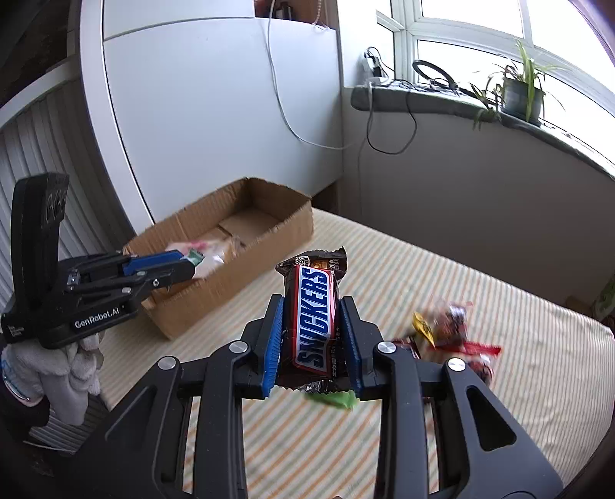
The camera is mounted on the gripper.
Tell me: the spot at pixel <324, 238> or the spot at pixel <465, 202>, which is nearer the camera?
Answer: the spot at pixel <324, 238>
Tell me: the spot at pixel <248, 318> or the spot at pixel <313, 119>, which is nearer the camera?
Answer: the spot at pixel <248, 318>
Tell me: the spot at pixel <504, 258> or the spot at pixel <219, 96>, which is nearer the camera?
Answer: the spot at pixel <219, 96>
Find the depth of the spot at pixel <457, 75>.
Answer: 84.6 centimetres
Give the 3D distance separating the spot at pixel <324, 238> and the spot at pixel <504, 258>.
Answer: 60.3 centimetres
